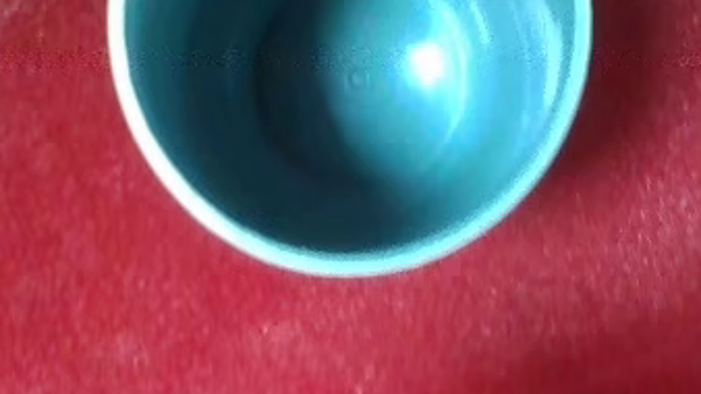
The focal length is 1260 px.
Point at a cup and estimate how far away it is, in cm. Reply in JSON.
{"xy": [351, 54], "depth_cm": 28.9}
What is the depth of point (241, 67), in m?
0.286
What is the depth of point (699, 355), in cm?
30.5
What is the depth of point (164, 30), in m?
0.224
